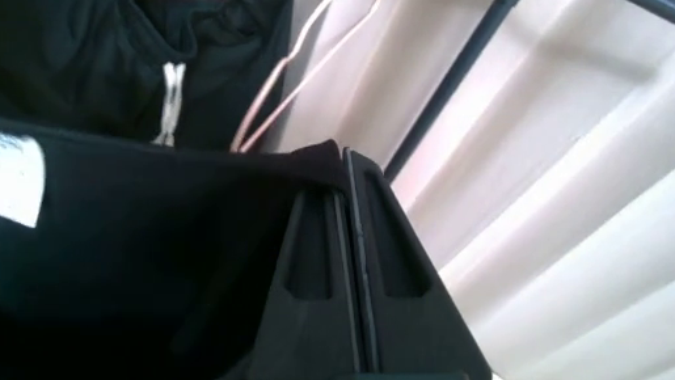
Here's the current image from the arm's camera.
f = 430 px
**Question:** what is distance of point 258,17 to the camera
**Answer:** 0.600 m

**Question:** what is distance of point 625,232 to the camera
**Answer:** 0.782 m

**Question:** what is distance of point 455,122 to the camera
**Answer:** 0.789 m

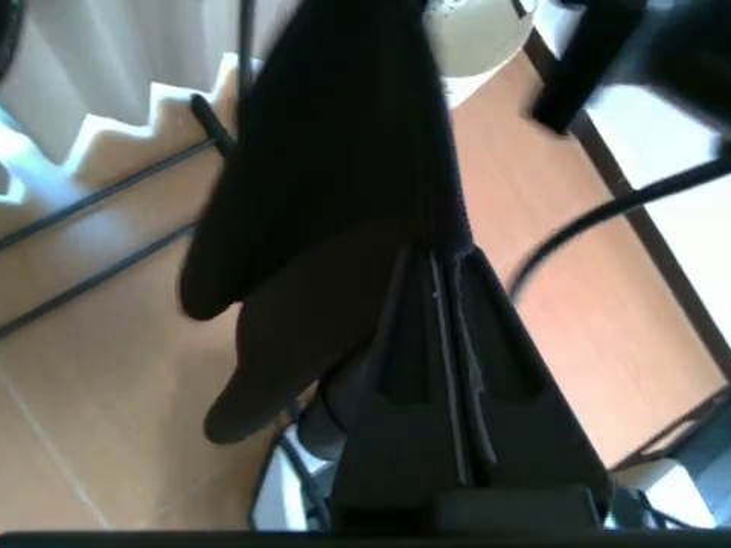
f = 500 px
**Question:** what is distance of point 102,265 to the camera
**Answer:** 1.163 m

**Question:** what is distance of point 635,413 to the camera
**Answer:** 1.406 m

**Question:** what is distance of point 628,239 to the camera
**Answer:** 1.512 m

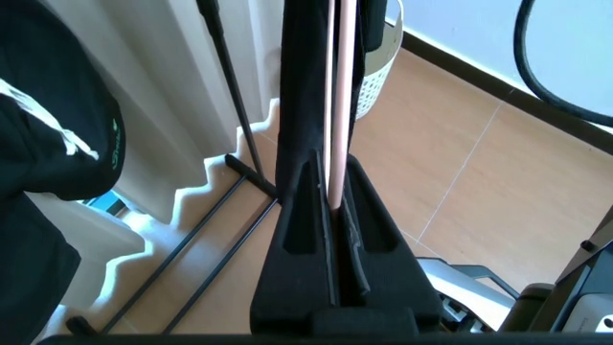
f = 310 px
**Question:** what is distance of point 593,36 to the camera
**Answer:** 1.054 m

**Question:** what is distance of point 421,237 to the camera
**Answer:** 1.132 m

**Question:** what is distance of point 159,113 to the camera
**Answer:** 0.867 m

